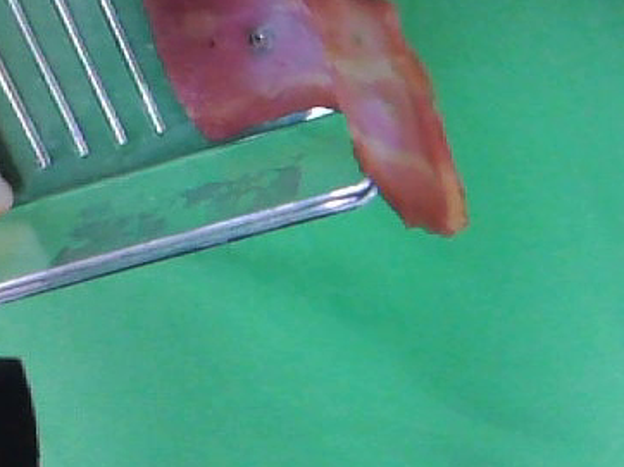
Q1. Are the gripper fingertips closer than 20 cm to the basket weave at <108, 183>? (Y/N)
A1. not in frame

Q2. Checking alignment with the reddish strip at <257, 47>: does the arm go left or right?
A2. left

